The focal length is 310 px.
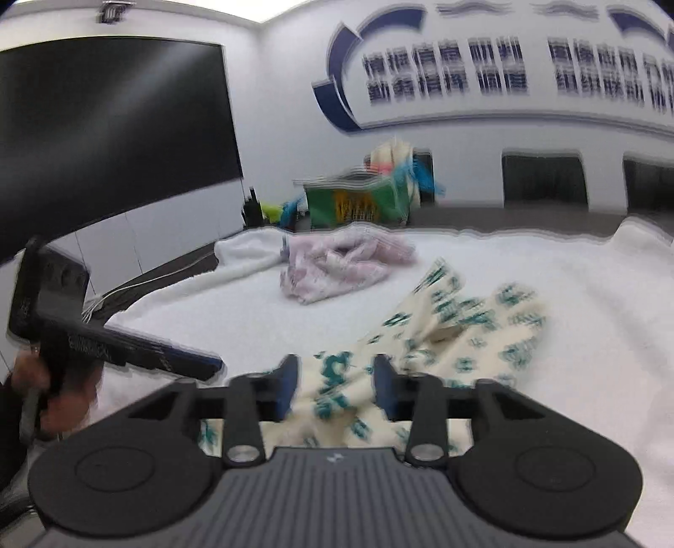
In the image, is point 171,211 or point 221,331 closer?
point 221,331

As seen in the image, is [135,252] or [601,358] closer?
[601,358]

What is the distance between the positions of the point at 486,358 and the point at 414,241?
430 millimetres

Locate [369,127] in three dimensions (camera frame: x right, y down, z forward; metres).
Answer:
(0.272, -1.369, 2.467)

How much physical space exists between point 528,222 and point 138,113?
241.5cm

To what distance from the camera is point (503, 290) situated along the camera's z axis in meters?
0.314

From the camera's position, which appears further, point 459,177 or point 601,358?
point 459,177

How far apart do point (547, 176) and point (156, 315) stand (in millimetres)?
1710

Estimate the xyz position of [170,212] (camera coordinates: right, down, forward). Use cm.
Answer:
(-124.1, -54.4, 203.7)

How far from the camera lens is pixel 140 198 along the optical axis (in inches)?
70.85

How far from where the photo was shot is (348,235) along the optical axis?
1.735 feet

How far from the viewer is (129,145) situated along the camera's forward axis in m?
1.657

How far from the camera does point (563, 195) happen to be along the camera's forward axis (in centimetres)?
122.4

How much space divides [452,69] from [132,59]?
2500 millimetres

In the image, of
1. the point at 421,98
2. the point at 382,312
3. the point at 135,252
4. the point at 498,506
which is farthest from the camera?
the point at 421,98

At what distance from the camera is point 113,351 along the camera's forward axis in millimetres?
165

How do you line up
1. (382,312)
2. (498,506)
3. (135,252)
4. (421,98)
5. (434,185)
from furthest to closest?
(421,98) → (135,252) → (434,185) → (382,312) → (498,506)

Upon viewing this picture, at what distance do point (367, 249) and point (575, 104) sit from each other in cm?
246.2

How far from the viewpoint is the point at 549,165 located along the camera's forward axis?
1.252m

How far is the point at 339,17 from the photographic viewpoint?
6.834 ft

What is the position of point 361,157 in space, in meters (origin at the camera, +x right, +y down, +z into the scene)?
(0.205, -1.131, 2.598)

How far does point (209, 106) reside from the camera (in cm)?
216.8

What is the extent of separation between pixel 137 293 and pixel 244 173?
2.258 m
